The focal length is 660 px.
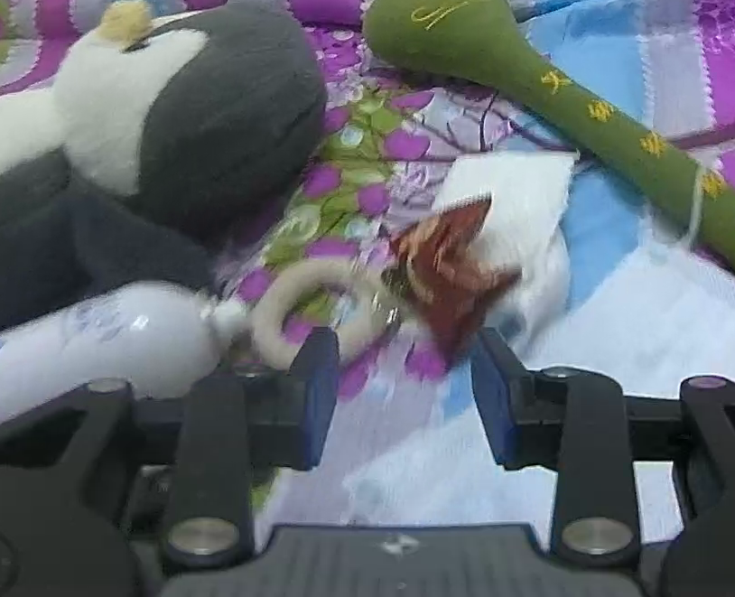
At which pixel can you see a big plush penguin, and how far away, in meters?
(95,185), 0.313 meters

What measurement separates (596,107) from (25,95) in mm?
315

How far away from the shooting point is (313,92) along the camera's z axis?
339 mm

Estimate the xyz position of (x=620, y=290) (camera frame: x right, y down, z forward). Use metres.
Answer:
(0.106, -0.001, 0.269)

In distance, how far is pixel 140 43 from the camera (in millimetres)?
320

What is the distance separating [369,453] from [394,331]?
0.194 ft

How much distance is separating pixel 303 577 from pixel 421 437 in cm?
19.7

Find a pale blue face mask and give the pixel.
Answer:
(682, 321)

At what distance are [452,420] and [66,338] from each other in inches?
6.44

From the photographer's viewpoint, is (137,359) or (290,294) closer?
(137,359)

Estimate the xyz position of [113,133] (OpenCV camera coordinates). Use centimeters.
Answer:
(-12.5, -7.6, 30.3)

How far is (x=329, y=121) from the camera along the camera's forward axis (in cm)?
38.7

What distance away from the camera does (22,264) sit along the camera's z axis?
1.001ft

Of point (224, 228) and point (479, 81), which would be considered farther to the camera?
point (479, 81)

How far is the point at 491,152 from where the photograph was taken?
35.1 centimetres

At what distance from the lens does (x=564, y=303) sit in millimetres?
273

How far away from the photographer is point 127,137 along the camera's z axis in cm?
30.0

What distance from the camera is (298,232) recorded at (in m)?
0.339
